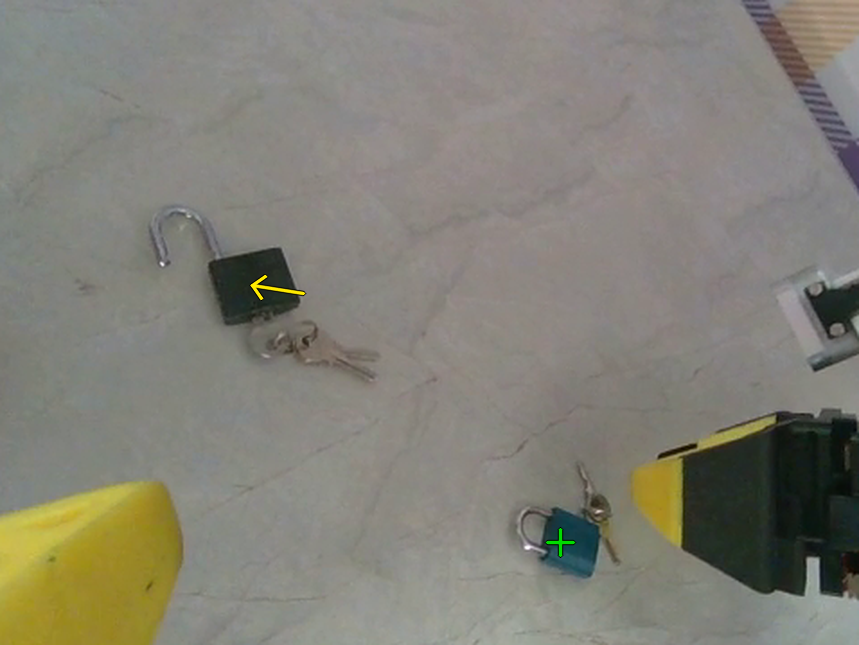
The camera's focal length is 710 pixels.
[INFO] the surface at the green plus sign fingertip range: 24.6 cm
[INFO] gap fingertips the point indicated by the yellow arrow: 24.4 cm
